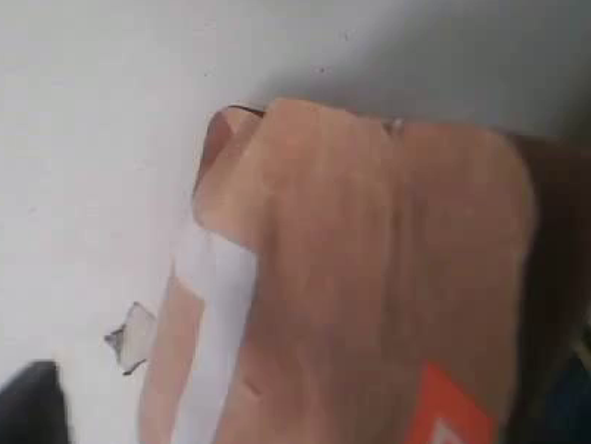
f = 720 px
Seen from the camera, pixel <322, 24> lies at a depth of 0.246 metres.
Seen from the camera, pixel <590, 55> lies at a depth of 0.251 metres.
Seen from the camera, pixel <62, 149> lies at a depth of 0.245 metres.
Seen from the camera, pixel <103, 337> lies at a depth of 0.251 metres.
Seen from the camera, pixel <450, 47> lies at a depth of 0.249 metres.
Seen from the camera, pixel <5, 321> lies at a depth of 0.249 metres.
